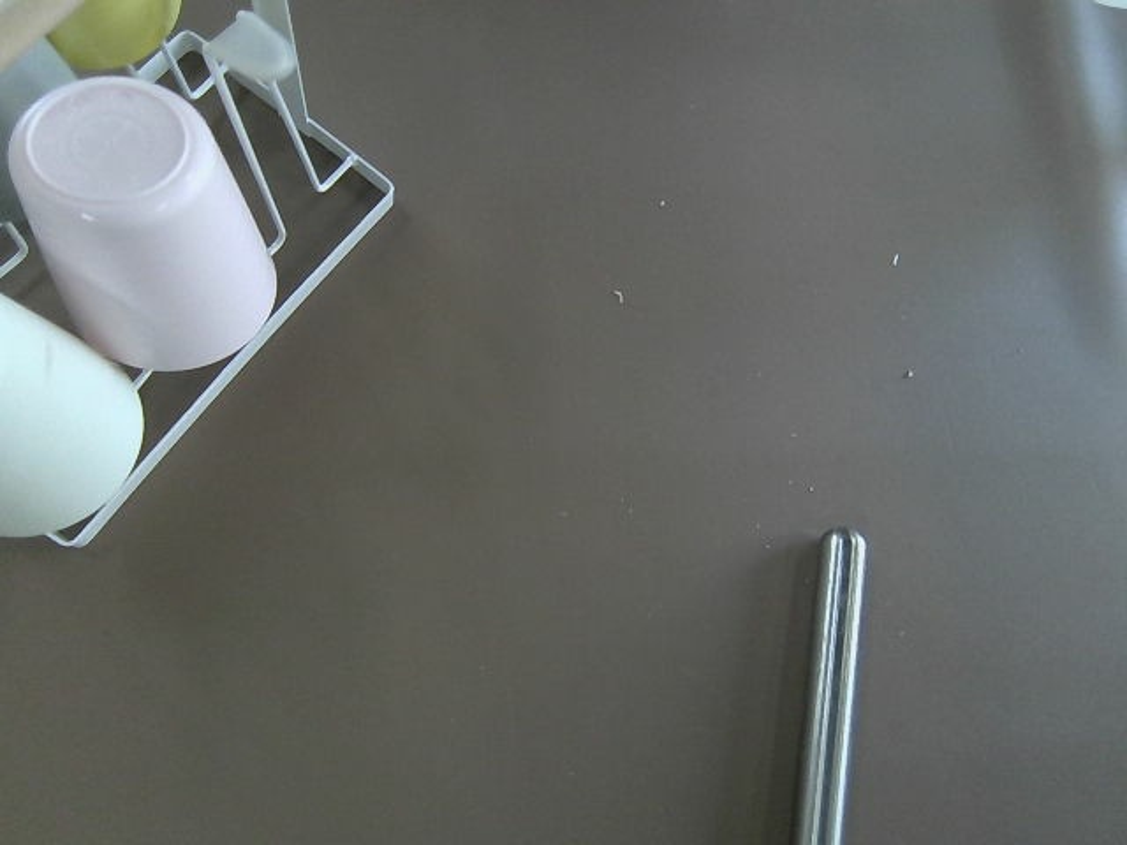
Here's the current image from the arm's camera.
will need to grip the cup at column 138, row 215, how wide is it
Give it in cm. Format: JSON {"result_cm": 7}
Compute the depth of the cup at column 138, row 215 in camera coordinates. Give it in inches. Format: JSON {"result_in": 10}
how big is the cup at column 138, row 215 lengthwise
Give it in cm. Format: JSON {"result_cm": 11}
